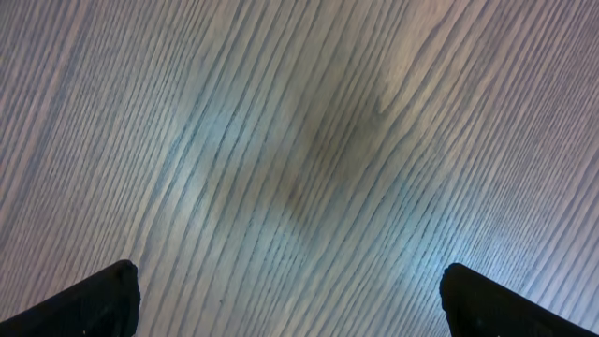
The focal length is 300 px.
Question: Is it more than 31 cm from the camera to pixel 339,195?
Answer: No

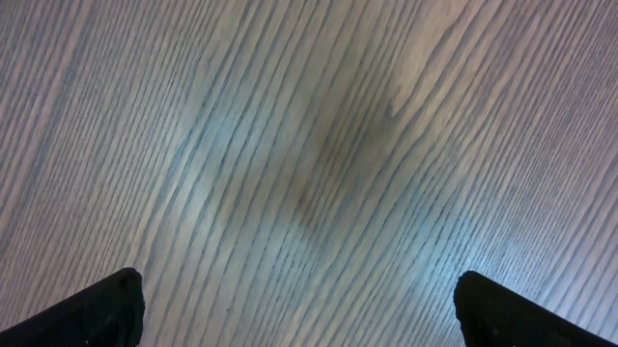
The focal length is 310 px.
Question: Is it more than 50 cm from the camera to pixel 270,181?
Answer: No

